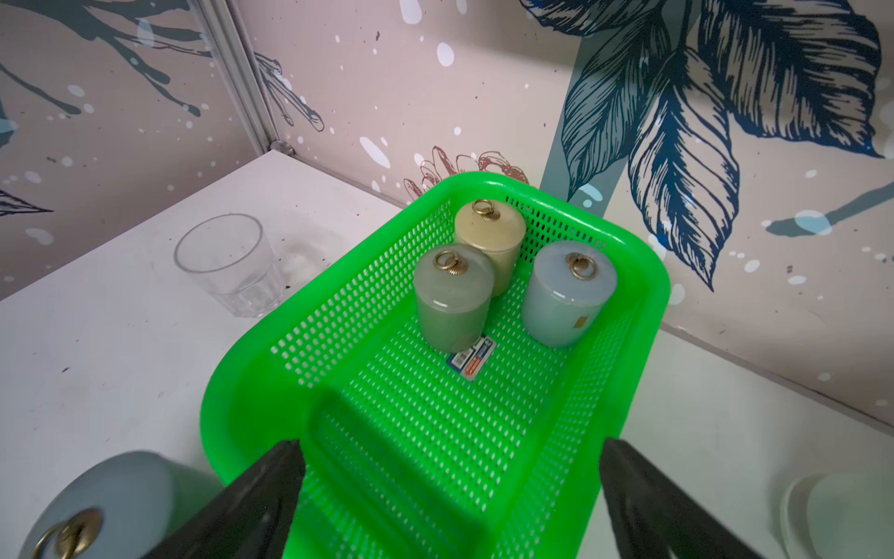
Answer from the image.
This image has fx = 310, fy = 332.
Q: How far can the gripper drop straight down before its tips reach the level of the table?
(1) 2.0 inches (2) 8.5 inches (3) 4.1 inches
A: 2
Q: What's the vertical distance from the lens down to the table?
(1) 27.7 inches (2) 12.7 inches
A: 2
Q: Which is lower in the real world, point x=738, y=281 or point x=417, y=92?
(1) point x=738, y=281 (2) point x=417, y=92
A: 1
